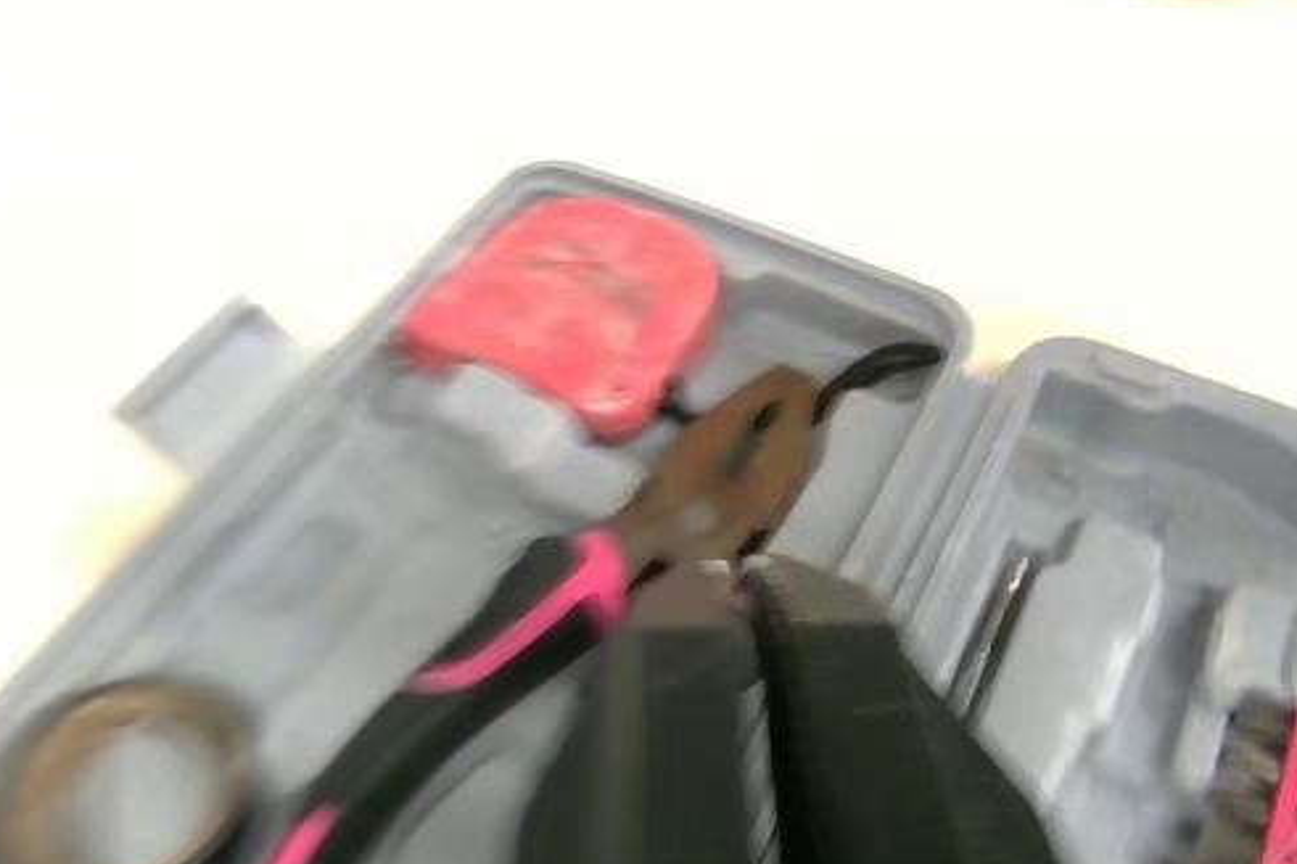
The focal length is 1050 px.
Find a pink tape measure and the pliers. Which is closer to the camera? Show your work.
Pink tape measure: pixel (566, 307), depth ≈ 22.7 cm
Pliers: pixel (593, 579), depth ≈ 18.9 cm
Compare the depths: 18.9 < 22.7
Closer to the camera: pliers
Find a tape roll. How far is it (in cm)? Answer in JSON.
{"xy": [117, 793], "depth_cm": 17.5}
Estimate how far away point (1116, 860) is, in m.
0.164
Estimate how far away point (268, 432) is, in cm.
20.9
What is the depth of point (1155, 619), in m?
0.187
